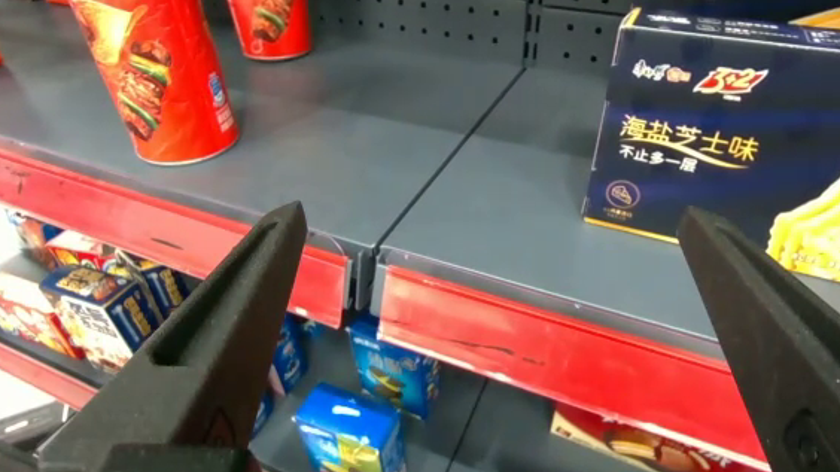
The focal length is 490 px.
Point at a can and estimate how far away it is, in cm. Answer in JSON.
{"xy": [137, 5], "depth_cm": 27.3}
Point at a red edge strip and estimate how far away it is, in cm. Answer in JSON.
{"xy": [620, 375], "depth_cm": 22.1}
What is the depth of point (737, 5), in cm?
35.4
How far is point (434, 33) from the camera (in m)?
0.511
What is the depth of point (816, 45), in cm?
18.6
